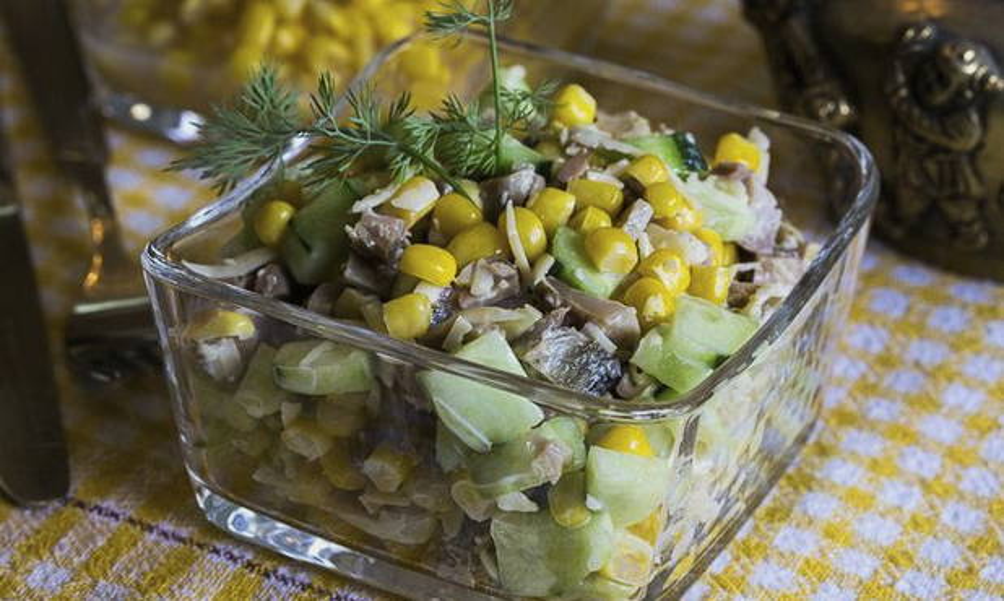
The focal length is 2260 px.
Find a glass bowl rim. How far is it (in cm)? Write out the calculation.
Position in the image: (499, 377)
Endpoints: (148, 273), (863, 228)
Span in the image = sqrt((863 - 148)^2 + (273 - 228)^2) = 716 px
Actual span ≈ 12.3 cm
Distance = focal length * actual span / span in the image = 2260 * 12.3 / 716 = 38.8 cm
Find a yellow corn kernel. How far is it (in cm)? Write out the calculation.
Position in the image: (221, 325)
Endpoints: (186, 330), (254, 324)
Span in the image = sqrt((254 - 186)^2 + (330 - 324)^2) = 68 px
Actual span ≈ 1.2 cm
Distance = focal length * actual span / span in the image = 2260 * 1.2 / 68 = 39.9 cm
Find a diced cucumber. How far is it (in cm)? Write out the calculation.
Position in the image: (480, 398)
Endpoints: (460, 348), (502, 442)
Span in the image = sqrt((502 - 460)^2 + (442 - 348)^2) = 103 px
Actual span ≈ 1.7 cm
Distance = focal length * actual span / span in the image = 2260 * 1.7 / 103 = 37.3 cm
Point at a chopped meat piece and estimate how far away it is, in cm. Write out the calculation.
Position in the image: (567, 356)
Endpoints: (525, 333), (616, 382)
Span in the image = sqrt((616 - 525)^2 + (382 - 333)^2) = 103 px
Actual span ≈ 1.7 cm
Distance = focal length * actual span / span in the image = 2260 * 1.7 / 103 = 37.3 cm
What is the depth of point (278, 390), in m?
0.385
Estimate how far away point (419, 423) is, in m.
0.376
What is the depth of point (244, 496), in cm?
41.5
